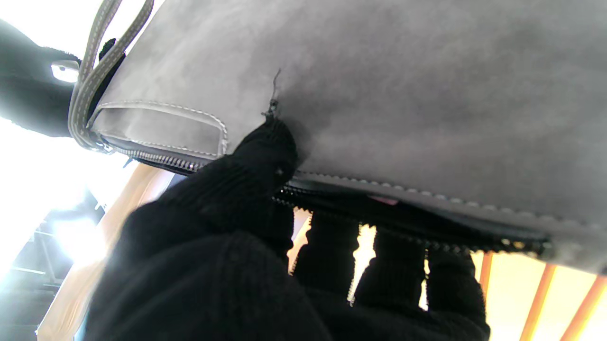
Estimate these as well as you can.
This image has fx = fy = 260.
- Estimate the true distance between the surface at [55, 309] and the surface at [27, 166].
- about 52.3 cm
- Let me know the depth of the surface at [50, 208].
- about 97.9 cm
- Please compute the straight-line distance between the surface at [66, 218] and the surface at [50, 208].
- about 433.1 cm
- What is the distance between the camera and the surface at [55, 309]?
- about 92.1 cm
- I need the actual distance from the surface at [66, 293] to the surface at [60, 256], not the on-screen one.
- about 366.6 cm
- Distance of the surface at [68, 220] from camera < 1000 cm?
- yes
- Find the distance between the surface at [66, 218] and the camera.
- about 416.2 cm
- Between the surface at [66, 293] and the surface at [60, 256], which is further from where the shot was taken?
- the surface at [60, 256]
